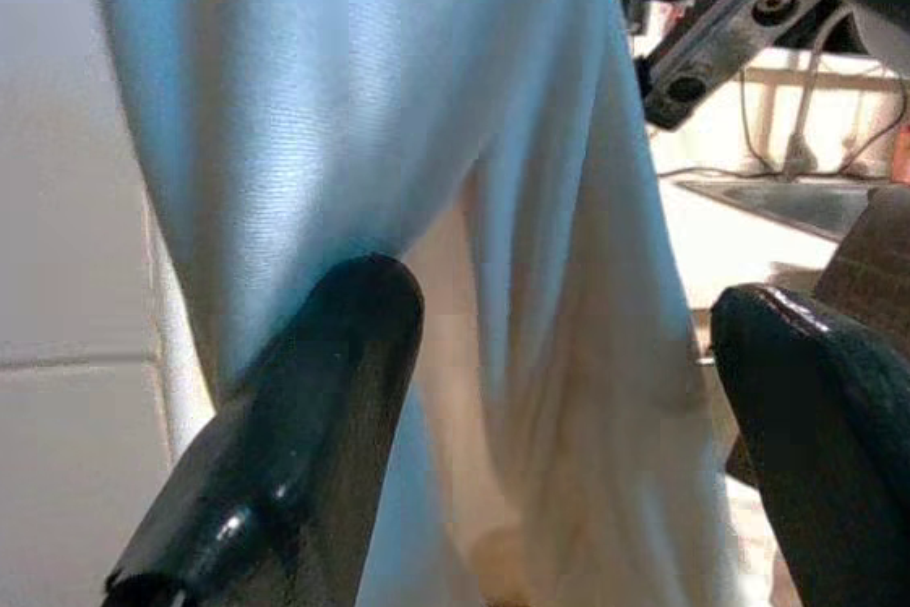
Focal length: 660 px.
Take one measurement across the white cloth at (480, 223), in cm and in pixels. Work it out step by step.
True span: about 6.9 cm
Endpoints: (179, 272), (658, 195)
Apparent span = sqrt((658 - 179)^2 + (272 - 195)^2) = 485 px
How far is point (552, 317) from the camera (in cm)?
11.3
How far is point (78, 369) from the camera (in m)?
0.274
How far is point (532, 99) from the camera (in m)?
0.099
